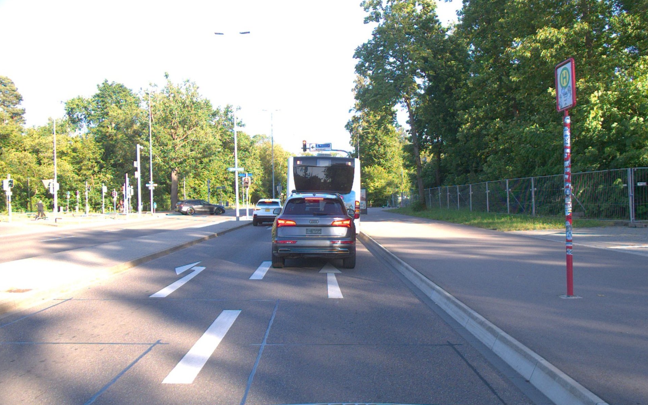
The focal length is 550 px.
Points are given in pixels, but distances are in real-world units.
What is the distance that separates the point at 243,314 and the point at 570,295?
4410 mm

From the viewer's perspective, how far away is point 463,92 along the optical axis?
41906mm

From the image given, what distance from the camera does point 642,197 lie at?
2222 cm

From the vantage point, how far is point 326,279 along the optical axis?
34.5 ft

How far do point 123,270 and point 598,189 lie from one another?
62.4 feet

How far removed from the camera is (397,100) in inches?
1836

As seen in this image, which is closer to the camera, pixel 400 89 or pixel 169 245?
pixel 169 245

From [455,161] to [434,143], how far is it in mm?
8713

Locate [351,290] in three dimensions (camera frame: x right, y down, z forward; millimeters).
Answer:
(463, 1410, 9221)

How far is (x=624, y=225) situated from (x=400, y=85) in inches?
1208

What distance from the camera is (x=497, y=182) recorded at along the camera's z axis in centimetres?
3619

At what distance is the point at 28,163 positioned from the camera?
77741 mm

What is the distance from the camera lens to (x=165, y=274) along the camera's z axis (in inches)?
439

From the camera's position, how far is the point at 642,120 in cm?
2250

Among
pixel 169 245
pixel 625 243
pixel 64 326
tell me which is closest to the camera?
pixel 64 326

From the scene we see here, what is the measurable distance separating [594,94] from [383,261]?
46.9ft

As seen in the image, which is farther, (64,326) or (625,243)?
(625,243)

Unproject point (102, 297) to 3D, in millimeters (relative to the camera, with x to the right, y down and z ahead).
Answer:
(-3411, 1396, 8522)

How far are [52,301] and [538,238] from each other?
13.2m

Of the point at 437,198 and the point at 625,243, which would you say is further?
the point at 437,198

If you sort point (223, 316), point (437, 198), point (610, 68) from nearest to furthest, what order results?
point (223, 316) → point (610, 68) → point (437, 198)

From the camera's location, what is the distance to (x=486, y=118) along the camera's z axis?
35.6 m

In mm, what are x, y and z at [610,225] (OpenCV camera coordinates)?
(10491, 812, 20040)
